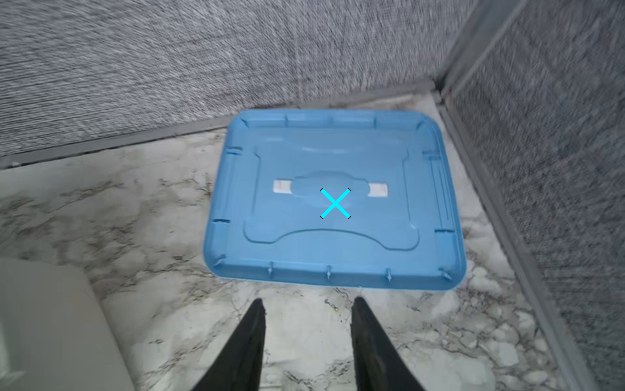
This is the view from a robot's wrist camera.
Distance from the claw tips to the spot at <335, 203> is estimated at 22.9 cm.
